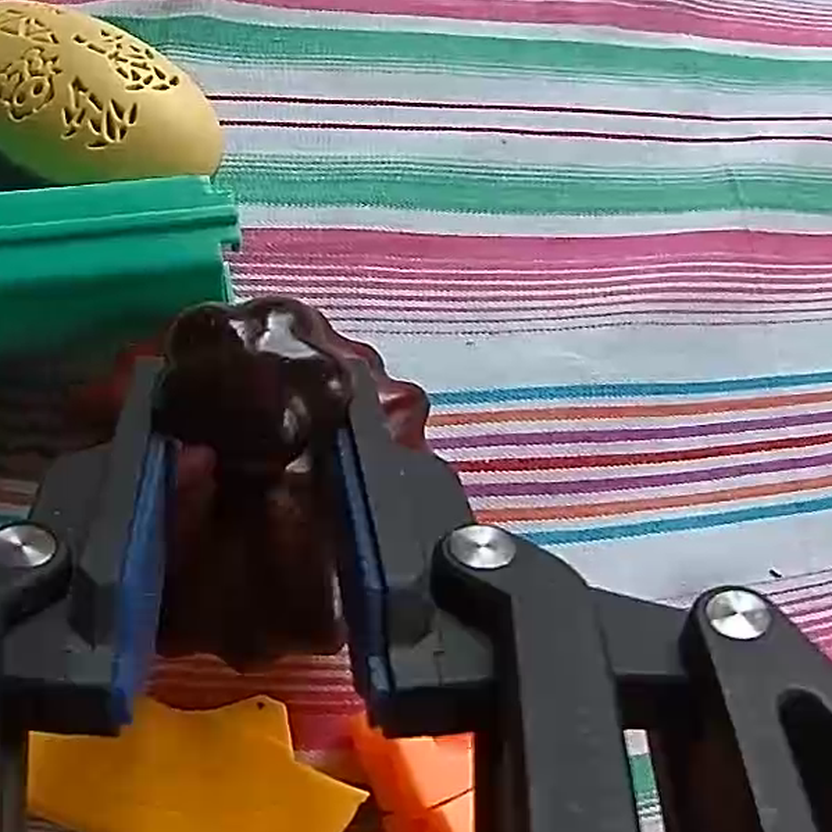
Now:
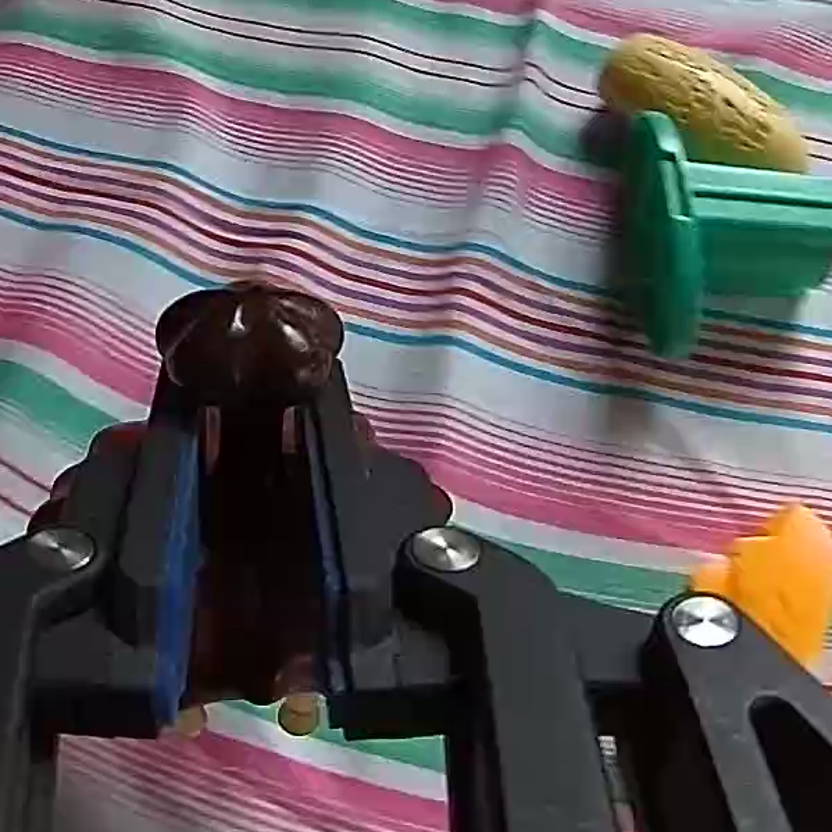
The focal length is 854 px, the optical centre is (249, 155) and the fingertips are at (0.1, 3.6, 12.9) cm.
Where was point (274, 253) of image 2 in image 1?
out of view
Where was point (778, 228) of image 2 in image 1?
[72, 280]
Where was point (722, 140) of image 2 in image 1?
[64, 142]
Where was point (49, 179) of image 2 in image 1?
out of view
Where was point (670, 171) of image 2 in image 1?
out of view
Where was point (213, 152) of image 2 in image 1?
out of view
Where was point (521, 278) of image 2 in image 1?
out of view
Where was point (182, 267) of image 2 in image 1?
out of view
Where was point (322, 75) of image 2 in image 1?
out of view
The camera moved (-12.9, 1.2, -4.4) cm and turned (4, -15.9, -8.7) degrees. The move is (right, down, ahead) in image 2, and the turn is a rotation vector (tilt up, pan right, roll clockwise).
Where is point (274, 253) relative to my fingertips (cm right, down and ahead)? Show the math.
Match in image 1: out of view, so can't triangulate
Depth ~ 23.8 cm
Right of the camera = (x - centre x) * depth / focal length = (274 - 249) * 23.8 / 854 = 0.7 cm
Down from the camera = (y - centre y) * depth / focal length = (253 - 155) * 23.8 / 854 = 2.7 cm
Offset = (right, down, depth) - fingertips = (0.7, 2.7, 23.8) - (0.1, 3.6, 12.9) = (0.6, -0.9, 10.9) cm
Would the fingertips close on that exact spot? no
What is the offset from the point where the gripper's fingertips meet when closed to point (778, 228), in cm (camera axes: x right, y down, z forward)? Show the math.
Match in image 1: (72, 280)
Lens distortion: too large to triangulate
Depth ~ 19.2 cm
Right of the camera ~ 13.9 cm
Down from the camera ~ 1.9 cm
Offset = (right, down, depth) - fingertips = (13.9, 1.9, 19.2) - (0.1, 3.6, 12.9) = (13.8, -1.7, 6.3) cm
Would the fingertips close on that exact spot? no
